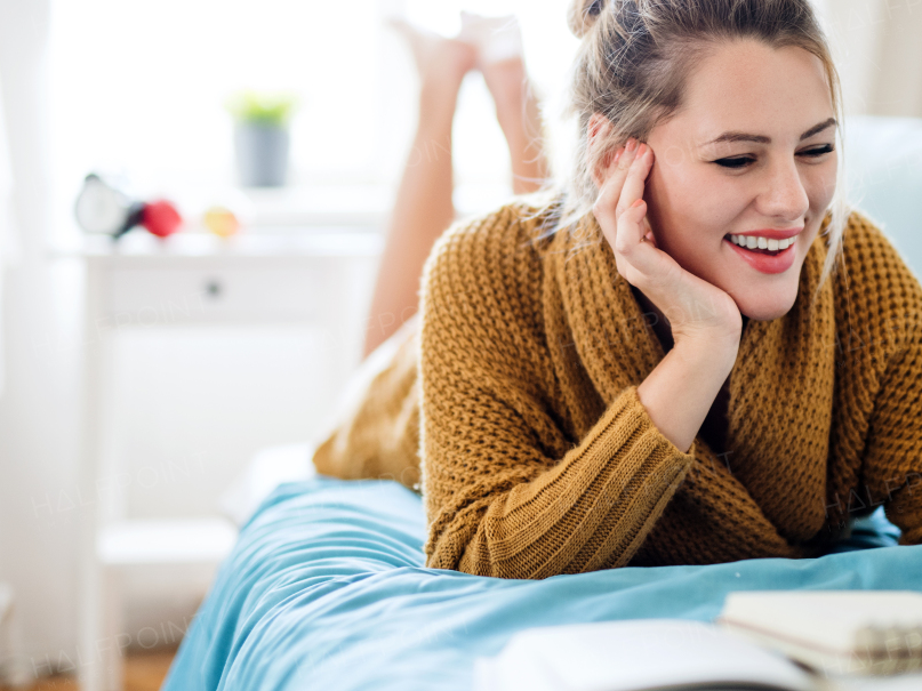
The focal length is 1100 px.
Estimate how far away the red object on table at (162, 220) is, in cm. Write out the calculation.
Edges: (140, 221), (183, 221)
True span ≈ 7.7 cm
Span in the image = 183 - 140 = 43 px
Distance from the camera = focal length · true span / span in the image = 1100 · 7.7 / 43 = 197.0 cm
